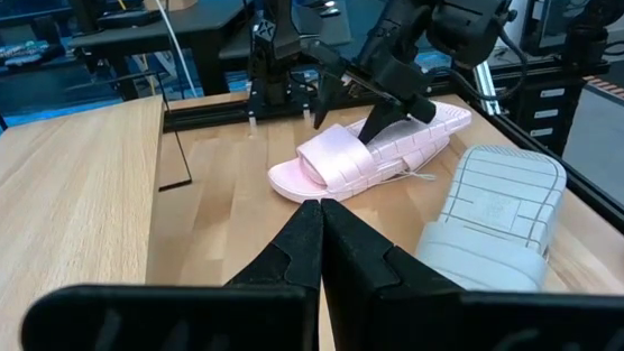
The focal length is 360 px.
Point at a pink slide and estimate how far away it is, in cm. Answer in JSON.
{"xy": [340, 166], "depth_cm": 46.8}
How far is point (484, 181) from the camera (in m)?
0.386
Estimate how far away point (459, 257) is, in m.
0.307
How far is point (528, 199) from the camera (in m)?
0.353
